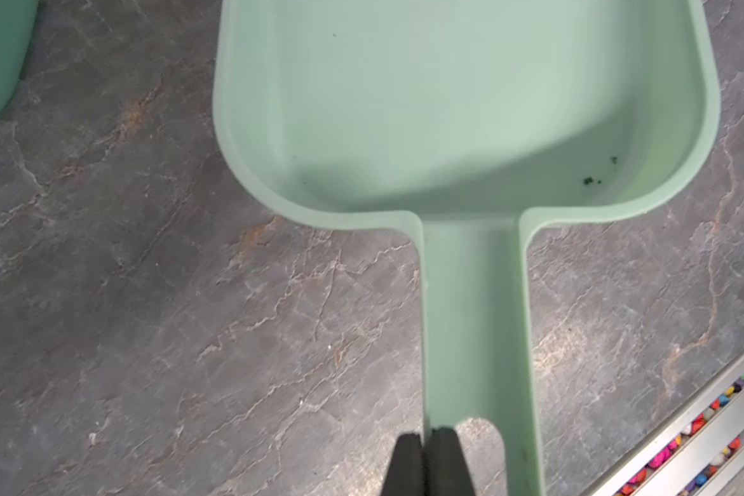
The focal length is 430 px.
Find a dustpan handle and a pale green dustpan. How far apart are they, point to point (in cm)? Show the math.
Dustpan handle: pixel (474, 269), depth: about 10.1 cm
Pale green dustpan: pixel (466, 84), depth: about 14.5 cm
Difference across the image: about 5.4 cm
Depth difference = 14.5 - 10.1 = 4.4 cm
Total distance = sqrt(difference across the image^2 + depth difference^2) = sqrt(5.4^2 + 4.4^2) = 7.0 cm
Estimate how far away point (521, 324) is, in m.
0.098
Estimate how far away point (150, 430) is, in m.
0.243
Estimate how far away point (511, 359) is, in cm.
9.9
